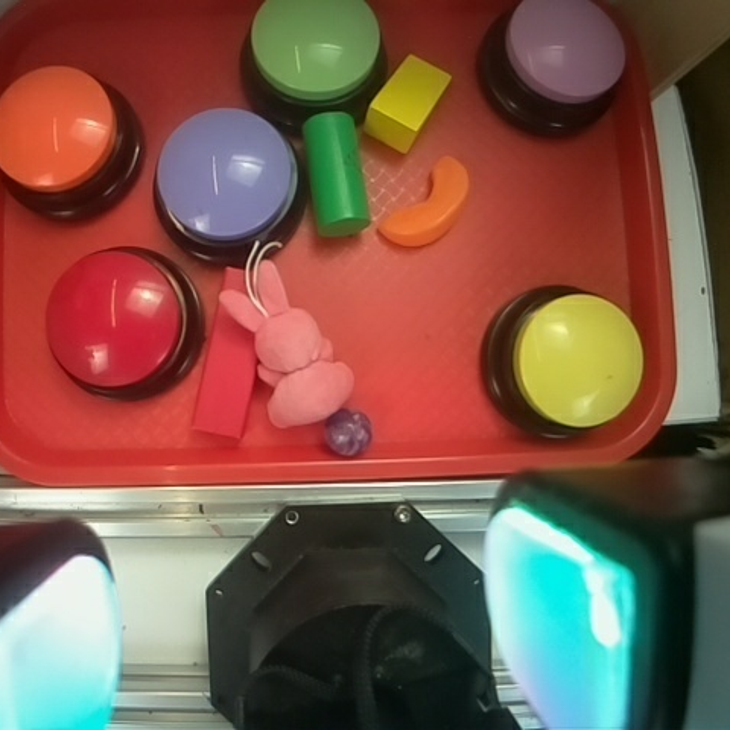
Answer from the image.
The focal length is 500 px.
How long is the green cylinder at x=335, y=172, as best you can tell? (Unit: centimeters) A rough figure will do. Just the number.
7
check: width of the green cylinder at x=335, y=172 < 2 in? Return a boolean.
True
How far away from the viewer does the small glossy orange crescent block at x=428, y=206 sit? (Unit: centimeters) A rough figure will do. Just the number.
28
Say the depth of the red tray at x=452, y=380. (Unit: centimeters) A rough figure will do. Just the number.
29
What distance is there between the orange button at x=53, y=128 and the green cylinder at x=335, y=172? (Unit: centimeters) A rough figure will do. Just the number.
16
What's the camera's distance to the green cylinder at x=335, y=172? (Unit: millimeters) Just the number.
267
